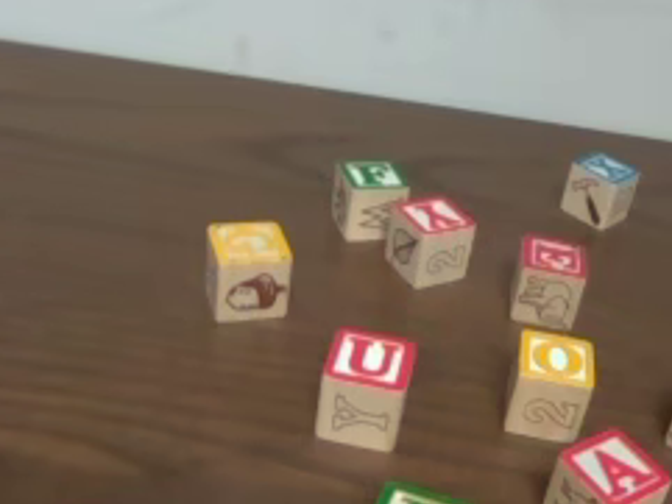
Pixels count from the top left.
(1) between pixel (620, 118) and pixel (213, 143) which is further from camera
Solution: pixel (620, 118)
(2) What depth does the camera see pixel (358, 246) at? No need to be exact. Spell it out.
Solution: forty-five centimetres
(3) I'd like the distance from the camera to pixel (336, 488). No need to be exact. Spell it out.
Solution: thirty-two centimetres
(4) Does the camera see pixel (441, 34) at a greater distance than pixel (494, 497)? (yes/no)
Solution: yes
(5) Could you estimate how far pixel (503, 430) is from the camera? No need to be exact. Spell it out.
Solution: thirty-five centimetres
